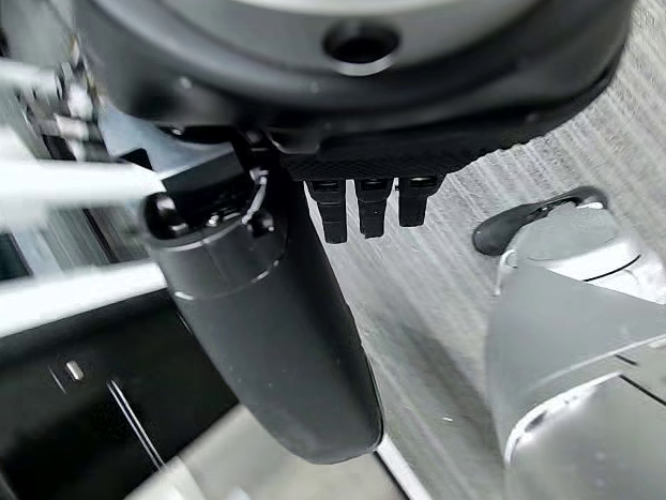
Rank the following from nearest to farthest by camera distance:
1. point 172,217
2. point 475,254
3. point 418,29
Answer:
1. point 418,29
2. point 172,217
3. point 475,254

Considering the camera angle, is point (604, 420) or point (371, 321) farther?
point (371, 321)

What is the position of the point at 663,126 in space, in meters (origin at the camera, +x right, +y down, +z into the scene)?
(0.476, -0.177, 0.468)

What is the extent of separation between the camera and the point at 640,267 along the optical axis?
0.757 ft

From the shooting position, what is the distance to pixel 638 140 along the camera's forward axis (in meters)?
0.482

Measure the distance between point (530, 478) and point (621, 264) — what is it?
17.4cm

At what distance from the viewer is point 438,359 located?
0.675 meters

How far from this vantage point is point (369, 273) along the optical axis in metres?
0.707

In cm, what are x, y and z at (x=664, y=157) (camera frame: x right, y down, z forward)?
(48.2, -13.4, 47.2)

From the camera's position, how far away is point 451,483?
71.3cm

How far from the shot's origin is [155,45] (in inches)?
1.57

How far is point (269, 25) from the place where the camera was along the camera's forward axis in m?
0.038

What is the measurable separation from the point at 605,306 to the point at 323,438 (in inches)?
7.46

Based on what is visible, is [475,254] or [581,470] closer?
[581,470]

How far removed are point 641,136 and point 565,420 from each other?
0.546 meters

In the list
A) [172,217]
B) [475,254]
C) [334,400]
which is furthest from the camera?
[475,254]

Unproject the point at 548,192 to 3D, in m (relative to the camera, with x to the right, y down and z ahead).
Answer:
(0.354, -0.094, 0.538)

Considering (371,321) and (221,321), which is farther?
(371,321)

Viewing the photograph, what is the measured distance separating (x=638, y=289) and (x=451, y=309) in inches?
16.82

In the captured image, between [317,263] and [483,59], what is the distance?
4.7 cm

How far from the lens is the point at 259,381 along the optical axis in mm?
78

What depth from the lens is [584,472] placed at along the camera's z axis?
0.392 ft
